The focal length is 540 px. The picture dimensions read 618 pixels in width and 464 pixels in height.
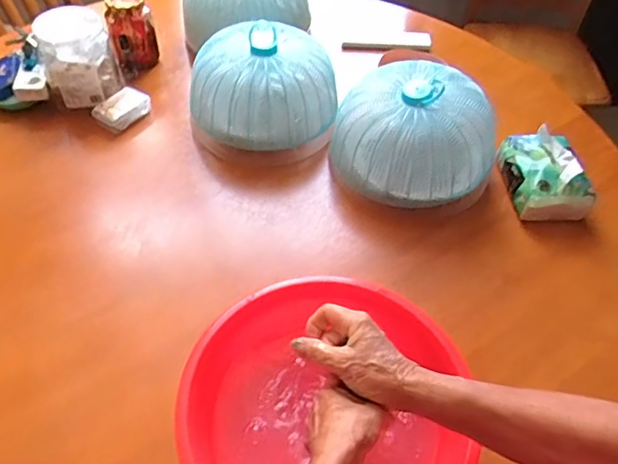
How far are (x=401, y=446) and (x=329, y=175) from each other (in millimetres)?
412

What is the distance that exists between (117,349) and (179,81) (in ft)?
1.84

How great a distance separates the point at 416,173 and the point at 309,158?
18.6 centimetres

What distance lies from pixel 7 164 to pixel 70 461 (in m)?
0.47

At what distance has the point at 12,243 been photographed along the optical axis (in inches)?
27.98

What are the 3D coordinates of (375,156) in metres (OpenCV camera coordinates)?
(0.094, -0.106, 0.763)

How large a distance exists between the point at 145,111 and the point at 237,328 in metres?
0.48

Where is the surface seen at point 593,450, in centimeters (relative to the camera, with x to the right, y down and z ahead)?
(19.9, 15.2, 37.6)

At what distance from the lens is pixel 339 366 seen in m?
0.47

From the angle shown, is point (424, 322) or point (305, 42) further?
point (305, 42)

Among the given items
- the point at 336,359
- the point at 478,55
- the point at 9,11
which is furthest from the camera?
the point at 9,11

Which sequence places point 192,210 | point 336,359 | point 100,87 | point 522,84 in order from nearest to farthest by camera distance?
point 336,359
point 192,210
point 100,87
point 522,84

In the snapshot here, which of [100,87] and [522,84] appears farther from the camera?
[522,84]

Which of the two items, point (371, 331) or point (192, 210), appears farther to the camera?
point (192, 210)

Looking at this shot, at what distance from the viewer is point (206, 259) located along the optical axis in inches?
28.96

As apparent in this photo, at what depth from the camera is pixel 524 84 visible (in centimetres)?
96.8

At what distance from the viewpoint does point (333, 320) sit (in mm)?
509

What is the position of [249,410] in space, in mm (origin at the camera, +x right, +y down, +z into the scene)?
(-61, 180, 545)

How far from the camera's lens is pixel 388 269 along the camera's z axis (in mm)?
730

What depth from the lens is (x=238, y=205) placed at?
0.78 metres

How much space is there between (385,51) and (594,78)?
0.86 meters

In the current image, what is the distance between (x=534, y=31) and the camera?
5.089 ft

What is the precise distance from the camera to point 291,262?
2.427ft
